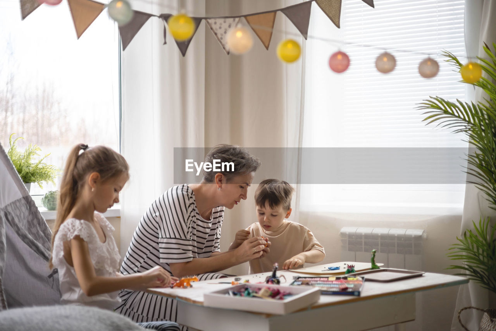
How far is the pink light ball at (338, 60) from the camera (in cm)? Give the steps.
Endpoints: (339, 50), (339, 73)
Physical size ≈ 12.3 cm
Apparent size = 73 - 50 = 23 px
Focal length ≈ 460 px
Depth = focal length · physical size / apparent size = 460 · 12.3 / 23 = 246.0 cm
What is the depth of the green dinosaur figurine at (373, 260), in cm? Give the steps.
Endpoints: (374, 249), (375, 269)
Physical size ≈ 8.0 cm
Apparent size = √((375 - 374)² + (269 - 249)²) = 20 px
Depth = focal length · physical size / apparent size = 460 · 8.0 / 20 = 184.0 cm
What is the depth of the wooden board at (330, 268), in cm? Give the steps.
Endpoints: (299, 273), (370, 262)
Physical size ≈ 28.7 cm
Apparent size = √((370 - 299)² + (273 - 262)²) = 72 px
Depth = focal length · physical size / apparent size = 460 · 28.7 / 72 = 183.4 cm
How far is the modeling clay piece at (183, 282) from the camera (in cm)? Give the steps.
Endpoints: (172, 285), (198, 280)
Physical size ≈ 8.8 cm
Apparent size = √((198 - 172)² + (285 - 280)²) = 26 px
Depth = focal length · physical size / apparent size = 460 · 8.8 / 26 = 155.7 cm
